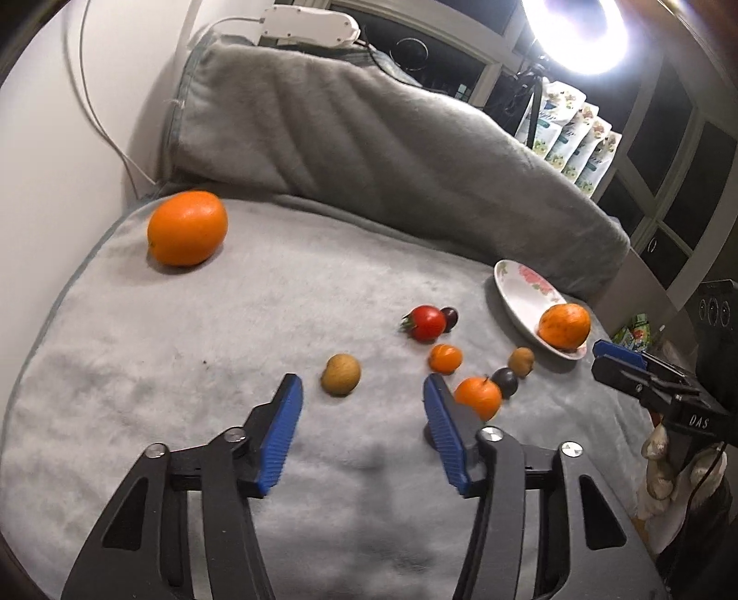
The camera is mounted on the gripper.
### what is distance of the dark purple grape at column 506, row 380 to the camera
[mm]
225 millimeters, roughly.

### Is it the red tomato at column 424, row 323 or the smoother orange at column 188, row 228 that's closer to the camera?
The smoother orange is nearer the lens.

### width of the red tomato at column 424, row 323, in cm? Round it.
I'd put it at 3 centimeters.

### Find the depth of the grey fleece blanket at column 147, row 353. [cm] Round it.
Estimated at 15 centimeters.

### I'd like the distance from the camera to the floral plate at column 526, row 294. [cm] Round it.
That's 38 centimeters.

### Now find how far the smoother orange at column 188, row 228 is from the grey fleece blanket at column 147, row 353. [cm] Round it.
I'd say 10 centimeters.

